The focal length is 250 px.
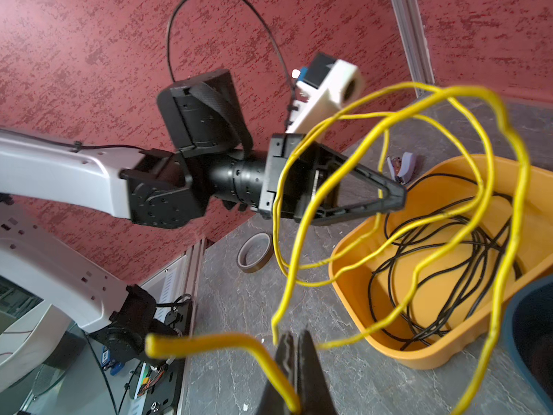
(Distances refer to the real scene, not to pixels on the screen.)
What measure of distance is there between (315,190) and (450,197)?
0.808ft

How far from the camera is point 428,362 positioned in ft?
0.707

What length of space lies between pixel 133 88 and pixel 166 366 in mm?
527

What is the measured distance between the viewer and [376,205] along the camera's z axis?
19.0 centimetres

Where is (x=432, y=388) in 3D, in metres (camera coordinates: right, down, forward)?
(0.154, 0.166, 0.233)

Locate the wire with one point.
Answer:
(206, 341)

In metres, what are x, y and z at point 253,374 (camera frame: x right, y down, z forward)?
(-0.031, 0.224, 0.359)

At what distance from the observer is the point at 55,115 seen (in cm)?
55.8

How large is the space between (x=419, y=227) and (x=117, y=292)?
0.464 meters

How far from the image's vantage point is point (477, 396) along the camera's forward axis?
0.693 feet

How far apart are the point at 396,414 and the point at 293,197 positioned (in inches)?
8.89

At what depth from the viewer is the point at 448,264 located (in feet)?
0.959

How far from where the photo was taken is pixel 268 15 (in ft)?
1.729

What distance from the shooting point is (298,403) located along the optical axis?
6.3 cm

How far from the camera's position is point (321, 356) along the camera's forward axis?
319 millimetres

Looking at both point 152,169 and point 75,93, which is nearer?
point 152,169

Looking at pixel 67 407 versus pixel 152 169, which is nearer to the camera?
pixel 152 169

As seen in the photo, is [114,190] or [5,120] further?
[5,120]
